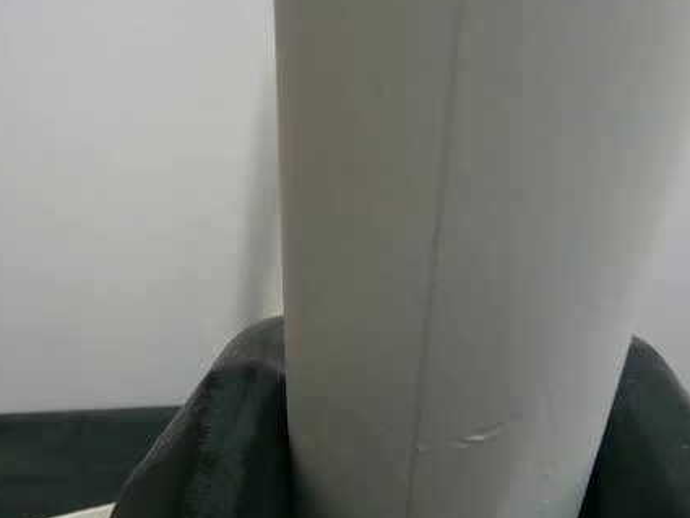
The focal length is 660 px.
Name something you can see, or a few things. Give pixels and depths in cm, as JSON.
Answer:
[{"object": "leg", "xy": [484, 276], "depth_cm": 5.3}]

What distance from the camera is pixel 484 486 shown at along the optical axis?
0.195 ft

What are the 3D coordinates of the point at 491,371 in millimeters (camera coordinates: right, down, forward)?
(12, 9, 55)

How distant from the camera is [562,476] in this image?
6.1 cm

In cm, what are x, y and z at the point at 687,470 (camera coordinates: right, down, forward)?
(3.0, 1.8, 5.6)

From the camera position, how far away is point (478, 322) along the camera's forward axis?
0.054m

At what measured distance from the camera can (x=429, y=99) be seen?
0.170 feet

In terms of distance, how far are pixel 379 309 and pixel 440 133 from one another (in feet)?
0.050

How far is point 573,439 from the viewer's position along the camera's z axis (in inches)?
2.35

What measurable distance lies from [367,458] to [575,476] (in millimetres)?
20

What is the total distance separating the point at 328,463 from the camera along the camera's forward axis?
2.50 inches

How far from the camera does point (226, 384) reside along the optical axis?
0.069 m

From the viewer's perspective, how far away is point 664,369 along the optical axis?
0.226ft
